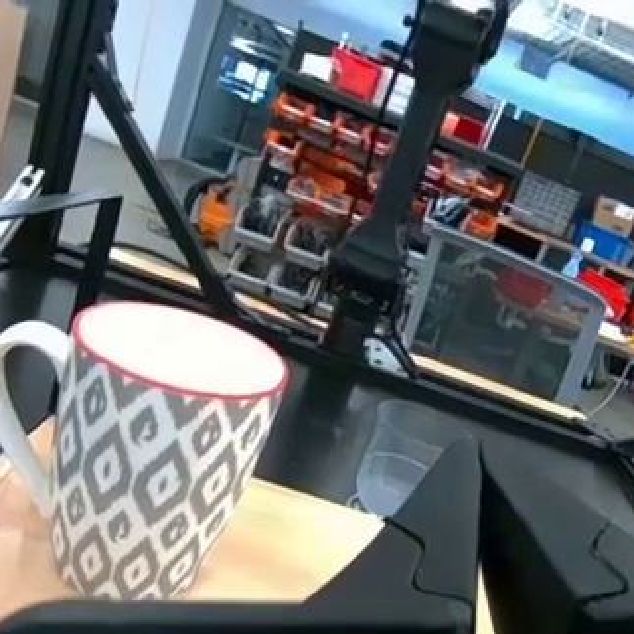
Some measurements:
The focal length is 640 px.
the white patterned mug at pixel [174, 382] separation from fingertips (cm)	14.7
